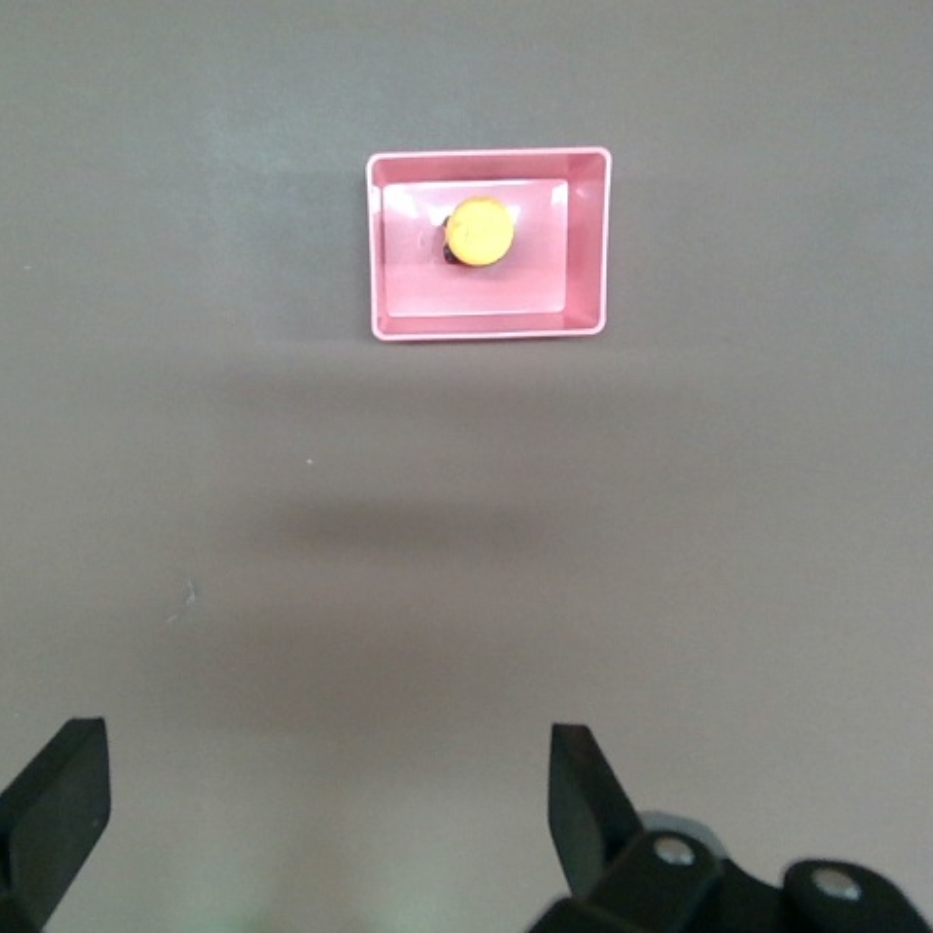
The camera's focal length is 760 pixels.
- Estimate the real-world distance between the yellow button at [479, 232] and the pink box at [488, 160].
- 5.9 centimetres
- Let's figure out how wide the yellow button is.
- 4.0 centimetres
